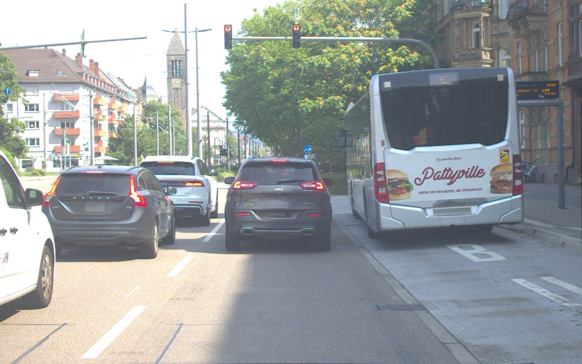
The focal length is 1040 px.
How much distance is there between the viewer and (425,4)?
79.7 m

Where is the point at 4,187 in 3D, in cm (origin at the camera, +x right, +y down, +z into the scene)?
(-254, 8, 929)

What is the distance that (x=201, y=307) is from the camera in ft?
36.8

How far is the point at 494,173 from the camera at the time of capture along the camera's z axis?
17419mm

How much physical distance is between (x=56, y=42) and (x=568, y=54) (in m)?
25.2

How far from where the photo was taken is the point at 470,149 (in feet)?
57.2

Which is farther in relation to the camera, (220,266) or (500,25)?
(500,25)

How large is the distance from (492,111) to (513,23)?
140 ft

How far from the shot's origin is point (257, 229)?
17.3 meters

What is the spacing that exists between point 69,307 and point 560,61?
4177 cm

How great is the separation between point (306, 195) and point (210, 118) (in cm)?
4909

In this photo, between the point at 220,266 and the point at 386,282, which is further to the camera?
the point at 220,266

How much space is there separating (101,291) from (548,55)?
1743 inches

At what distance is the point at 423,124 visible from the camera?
17386mm

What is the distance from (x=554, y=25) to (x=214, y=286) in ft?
132

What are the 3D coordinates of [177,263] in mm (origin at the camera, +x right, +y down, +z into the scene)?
(-1715, 1291, 15956)

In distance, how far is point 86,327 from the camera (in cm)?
982

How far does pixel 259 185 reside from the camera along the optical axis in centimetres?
1735

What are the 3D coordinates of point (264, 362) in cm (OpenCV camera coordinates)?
(-19, 142, 811)

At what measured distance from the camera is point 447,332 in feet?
31.0

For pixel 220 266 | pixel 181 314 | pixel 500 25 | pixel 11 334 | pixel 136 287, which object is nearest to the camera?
pixel 11 334

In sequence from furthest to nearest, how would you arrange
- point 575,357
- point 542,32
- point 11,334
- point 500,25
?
1. point 500,25
2. point 542,32
3. point 11,334
4. point 575,357

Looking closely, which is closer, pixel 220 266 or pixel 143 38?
pixel 220 266
